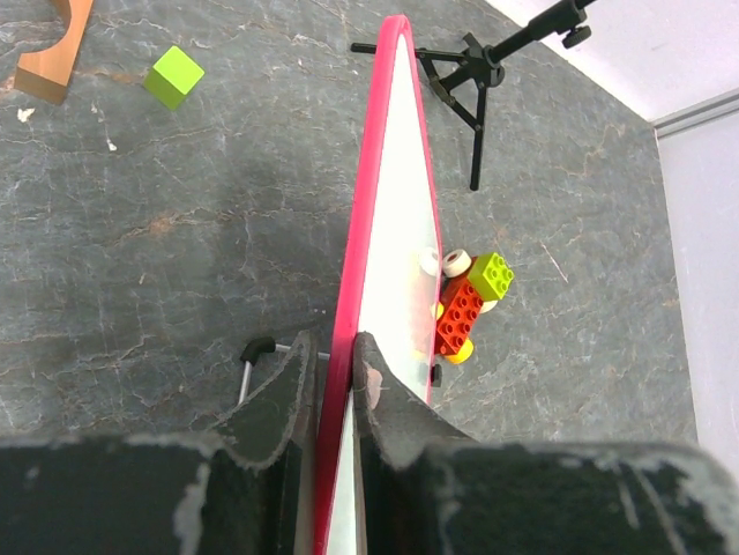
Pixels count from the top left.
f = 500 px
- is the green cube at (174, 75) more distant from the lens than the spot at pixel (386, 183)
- Yes.
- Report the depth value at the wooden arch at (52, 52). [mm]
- About 266 millimeters from the camera.
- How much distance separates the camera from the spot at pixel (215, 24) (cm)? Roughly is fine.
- 36 centimeters or so.
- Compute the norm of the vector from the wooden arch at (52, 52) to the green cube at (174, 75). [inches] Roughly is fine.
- Estimated: 3 inches.
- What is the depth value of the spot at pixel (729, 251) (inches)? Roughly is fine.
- It's roughly 33 inches from the lens.
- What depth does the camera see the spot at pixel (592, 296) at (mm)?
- 652 millimeters, roughly.
